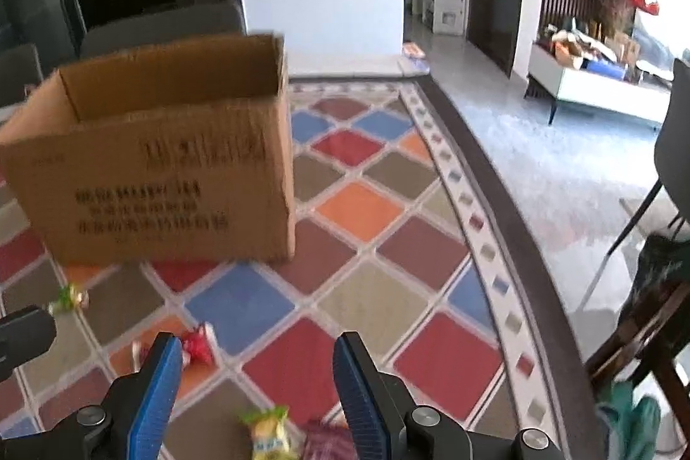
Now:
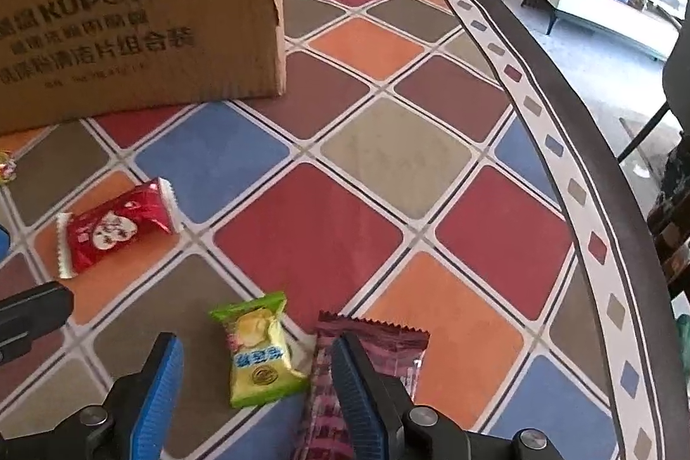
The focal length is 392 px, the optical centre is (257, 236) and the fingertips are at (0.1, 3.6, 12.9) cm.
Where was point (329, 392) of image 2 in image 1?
out of view
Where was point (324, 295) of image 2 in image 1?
[314, 408]
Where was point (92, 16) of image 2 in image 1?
[156, 201]
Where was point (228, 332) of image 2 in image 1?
[250, 430]
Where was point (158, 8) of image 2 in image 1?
[204, 202]
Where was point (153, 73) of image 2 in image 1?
[198, 242]
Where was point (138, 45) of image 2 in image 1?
[189, 223]
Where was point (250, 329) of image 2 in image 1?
[264, 427]
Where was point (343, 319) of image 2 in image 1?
[325, 425]
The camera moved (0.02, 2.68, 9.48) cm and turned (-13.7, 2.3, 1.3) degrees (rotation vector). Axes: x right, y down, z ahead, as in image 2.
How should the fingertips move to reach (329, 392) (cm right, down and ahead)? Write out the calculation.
Same point in image 1: out of view, so can't triangulate
Estimated depth ≈ 13.4 cm
Right of the camera ≈ 2.7 cm
Down from the camera ≈ 5.7 cm
Offset = (right, down, depth) − fingertips = (2.7, 5.7, 13.4) − (0.1, 3.6, 12.9) = (2.6, 2.1, 0.5) cm
If I closed now, would that point be between the fingertips? no
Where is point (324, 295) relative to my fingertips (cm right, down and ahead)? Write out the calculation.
Same point in image 1: (314, 408)
Lens distortion: too large to triangulate
Estimated depth ≈ 16.3 cm
Right of the camera = (x − centre x) × depth ÷ focal length = (324 − 257) × 16.3 ÷ 392 = 2.8 cm
Down from the camera = (y − centre y) × depth ÷ focal length = (295 − 236) × 16.3 ÷ 392 = 2.5 cm
Offset = (right, down, depth) − fingertips = (2.8, 2.5, 16.3) − (0.1, 3.6, 12.9) = (2.7, -1.1, 3.4) cm
If I closed now, would that point be between the fingertips? no
